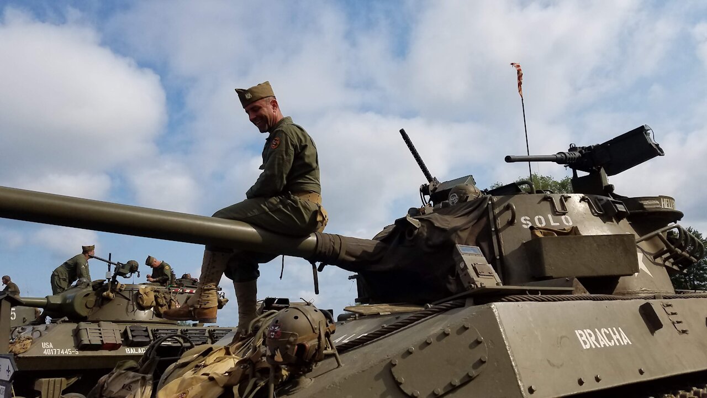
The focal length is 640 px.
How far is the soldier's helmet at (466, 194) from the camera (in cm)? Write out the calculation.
Edge pixels: (447, 201), (481, 192)
True span ~ 37.5 cm
Span in the image = sqrt((481 - 447)**2 + (201 - 192)**2) = 35 px
Distance from the camera = focal length * true span / span in the image = 640 * 37.5 / 35 = 685.7 cm
